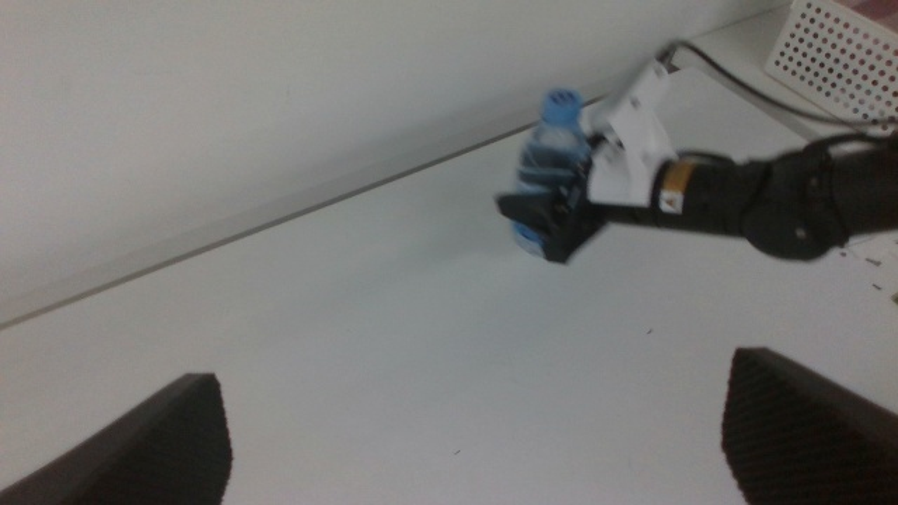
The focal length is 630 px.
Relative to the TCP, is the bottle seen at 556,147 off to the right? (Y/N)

Y

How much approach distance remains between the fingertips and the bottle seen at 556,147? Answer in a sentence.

The forward distance from the fingertips along the gripper's pointing direction to the bottle seen at 556,147 is 0.426 meters.

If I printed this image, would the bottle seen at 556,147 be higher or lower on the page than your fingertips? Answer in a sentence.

The bottle seen at 556,147 is higher in the image.

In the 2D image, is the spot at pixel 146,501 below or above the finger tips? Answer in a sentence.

In the 2D image, the spot at pixel 146,501 is below the finger tips.

